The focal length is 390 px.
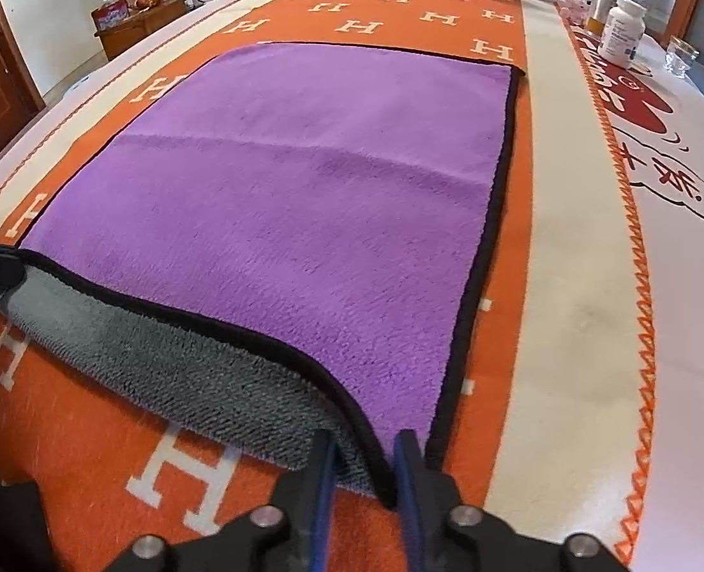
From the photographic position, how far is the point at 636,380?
140mm

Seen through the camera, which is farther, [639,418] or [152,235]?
[152,235]

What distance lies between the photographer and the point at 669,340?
15.2 centimetres

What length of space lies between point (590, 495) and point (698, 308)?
14.1cm

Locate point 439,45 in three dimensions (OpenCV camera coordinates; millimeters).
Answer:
(86, -252, 342)

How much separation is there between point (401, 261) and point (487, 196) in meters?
0.068

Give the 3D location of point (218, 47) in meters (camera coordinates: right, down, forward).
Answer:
(-0.152, -0.278, 0.369)

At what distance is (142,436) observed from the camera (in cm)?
13.5

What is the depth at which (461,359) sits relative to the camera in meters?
0.146

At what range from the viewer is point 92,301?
168 millimetres

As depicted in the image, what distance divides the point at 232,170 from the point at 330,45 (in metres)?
0.205

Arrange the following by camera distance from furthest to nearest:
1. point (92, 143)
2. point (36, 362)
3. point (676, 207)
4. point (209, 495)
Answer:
point (92, 143) > point (676, 207) > point (36, 362) > point (209, 495)

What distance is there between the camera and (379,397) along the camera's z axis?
0.138 m

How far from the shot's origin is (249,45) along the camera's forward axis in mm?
347

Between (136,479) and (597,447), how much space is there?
0.188 meters

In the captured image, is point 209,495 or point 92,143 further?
point 92,143

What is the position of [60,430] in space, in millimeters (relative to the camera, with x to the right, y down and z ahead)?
(-137, 61, 135)

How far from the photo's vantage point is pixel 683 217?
206mm

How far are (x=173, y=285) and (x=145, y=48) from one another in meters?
0.477

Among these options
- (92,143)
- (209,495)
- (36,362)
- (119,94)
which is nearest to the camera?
(209,495)

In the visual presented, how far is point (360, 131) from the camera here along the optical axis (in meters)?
0.234

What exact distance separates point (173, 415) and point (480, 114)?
0.856 feet
